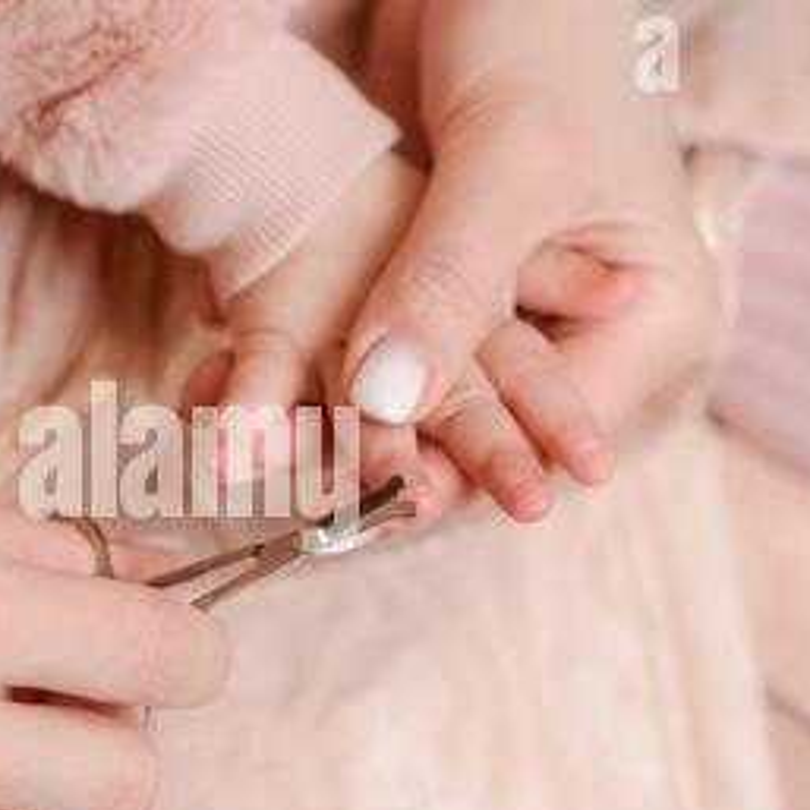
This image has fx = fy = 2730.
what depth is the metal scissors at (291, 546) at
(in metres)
0.435 metres
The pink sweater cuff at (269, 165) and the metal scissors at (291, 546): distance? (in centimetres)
7.1 centimetres
